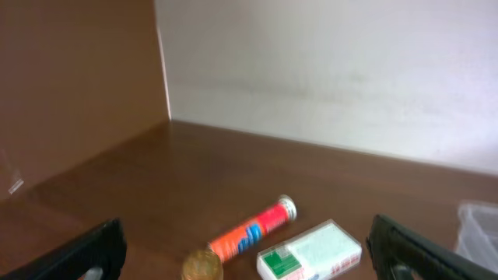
What direction, left or right, puts the gripper in line with the container at (478, 236)?
Answer:
Right
How much reach is still needed along the approach axis to get level with the container at (478, 236)?
Answer:
9.8cm
Would the jaws have to travel up or down in the wrist-cam image to be aimed directly at the container at (478, 236)?
Answer:
Down
